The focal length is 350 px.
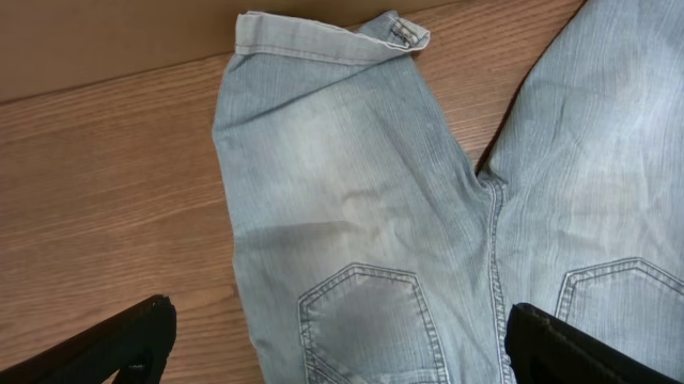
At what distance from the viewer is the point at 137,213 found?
378mm

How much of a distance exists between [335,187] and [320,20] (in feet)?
0.58

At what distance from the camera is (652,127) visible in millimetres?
337

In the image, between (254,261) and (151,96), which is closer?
(254,261)

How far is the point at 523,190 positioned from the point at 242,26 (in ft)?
1.05

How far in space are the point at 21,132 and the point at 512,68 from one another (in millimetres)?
557

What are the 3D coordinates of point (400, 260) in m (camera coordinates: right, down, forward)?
(0.057, 0.067, 0.345)

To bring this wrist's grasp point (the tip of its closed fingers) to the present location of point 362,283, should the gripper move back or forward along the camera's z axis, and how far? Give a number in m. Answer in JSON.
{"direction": "forward", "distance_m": 0.251}

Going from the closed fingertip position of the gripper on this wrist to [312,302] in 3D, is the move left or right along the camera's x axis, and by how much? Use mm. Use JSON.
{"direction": "left", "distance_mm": 30}

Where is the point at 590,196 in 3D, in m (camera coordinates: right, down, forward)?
(0.241, 0.004, 0.335)

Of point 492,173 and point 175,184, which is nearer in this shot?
point 492,173

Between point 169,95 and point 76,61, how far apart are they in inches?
3.50

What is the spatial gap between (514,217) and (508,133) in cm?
8.4

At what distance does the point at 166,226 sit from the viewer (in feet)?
1.22

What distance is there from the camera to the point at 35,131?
402 mm

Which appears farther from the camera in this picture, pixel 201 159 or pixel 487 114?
pixel 201 159

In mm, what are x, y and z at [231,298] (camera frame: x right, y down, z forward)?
(-115, 109, 357)

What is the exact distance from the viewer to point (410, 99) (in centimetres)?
36.3

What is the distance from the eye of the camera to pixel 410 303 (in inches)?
13.37

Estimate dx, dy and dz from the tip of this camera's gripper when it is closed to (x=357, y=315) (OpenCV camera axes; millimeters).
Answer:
(15, 87, 248)

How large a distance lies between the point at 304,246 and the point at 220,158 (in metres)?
0.13

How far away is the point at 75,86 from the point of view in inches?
15.85

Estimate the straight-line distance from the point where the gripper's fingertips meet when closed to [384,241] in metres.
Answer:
0.26

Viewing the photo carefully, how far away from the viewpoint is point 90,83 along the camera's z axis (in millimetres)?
400

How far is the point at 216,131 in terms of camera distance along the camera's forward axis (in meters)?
0.38

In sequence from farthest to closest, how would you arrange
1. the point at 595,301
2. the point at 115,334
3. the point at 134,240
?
the point at 134,240, the point at 595,301, the point at 115,334

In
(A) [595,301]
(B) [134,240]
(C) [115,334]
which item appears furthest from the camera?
(B) [134,240]
